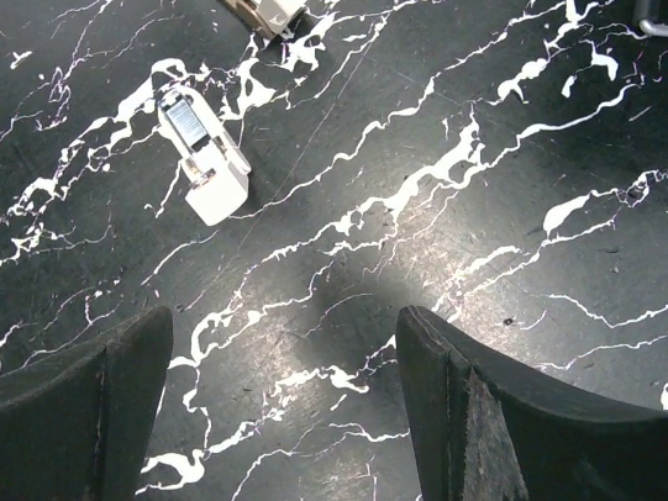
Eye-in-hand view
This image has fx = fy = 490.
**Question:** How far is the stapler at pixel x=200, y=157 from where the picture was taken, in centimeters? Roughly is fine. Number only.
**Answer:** 25

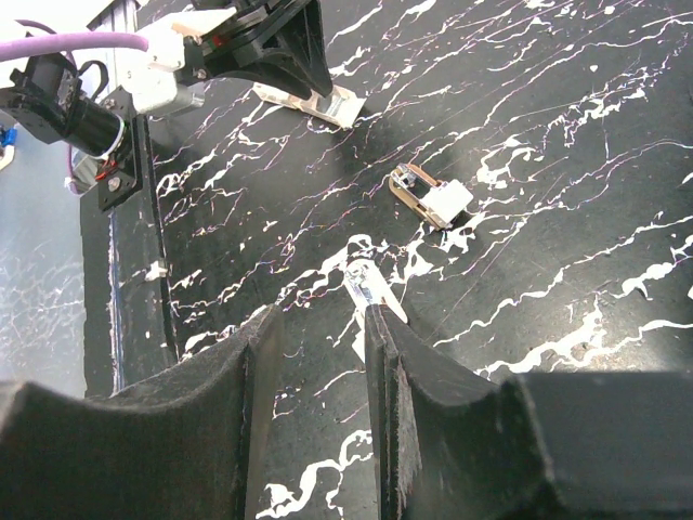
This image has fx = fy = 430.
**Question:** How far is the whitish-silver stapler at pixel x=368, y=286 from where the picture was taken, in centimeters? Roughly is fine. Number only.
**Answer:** 31

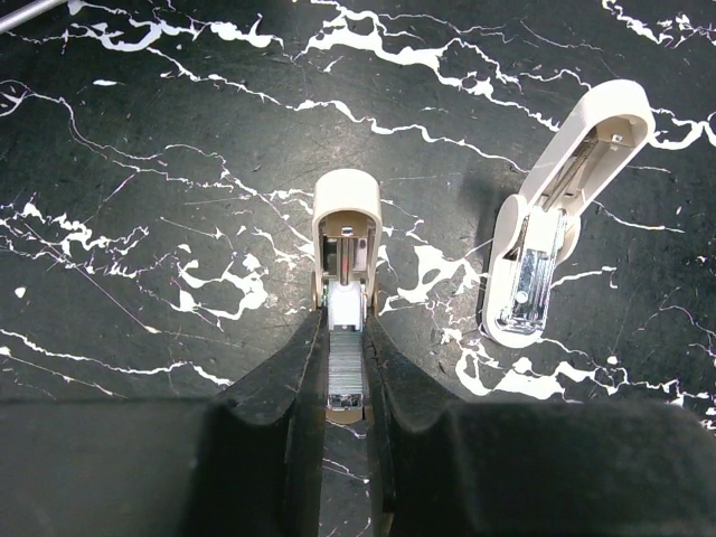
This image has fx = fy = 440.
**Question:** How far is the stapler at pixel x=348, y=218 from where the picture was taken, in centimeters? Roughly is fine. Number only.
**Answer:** 14

